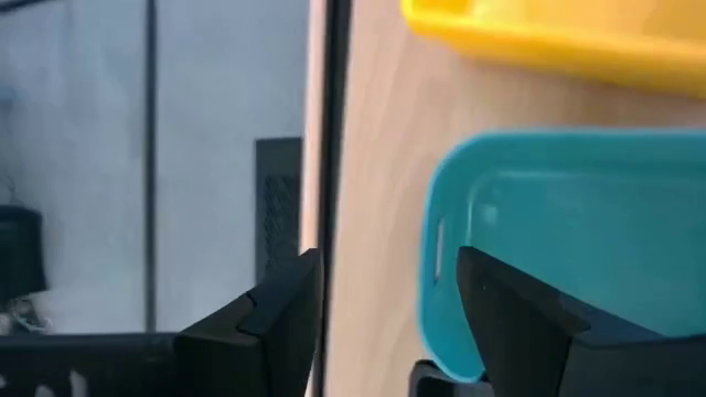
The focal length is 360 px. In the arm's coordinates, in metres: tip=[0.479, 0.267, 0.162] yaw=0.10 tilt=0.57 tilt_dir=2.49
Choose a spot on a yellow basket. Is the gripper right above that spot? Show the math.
Yellow basket: pixel (623, 42)
Where the gripper would land: (457, 237)
Gap right in the picture ≈ 0.071 m
Gap up in the picture ≈ 0.076 m
Picture right, in the arm's axes = (cos(yaw), sin(yaw)) = (cos(0.10), sin(0.10)) = (0.995, 0.100)
Picture up, in the arm's axes = (-sin(yaw), cos(yaw)) = (-0.100, 0.995)
Move = gap right × picture right + gap up × picture up = 0.071 × (0.995, 0.100) + 0.076 × (-0.100, 0.995) = (0.063, 0.083) m
Target = tip + move = (0.479, 0.267) + (0.063, 0.083) = (0.542, 0.350) m
Distance to move = √(0.063² + 0.083²) = 0.104 m
Lined up (within 0.02 m)? 0.104 ≥ 0.02, so no
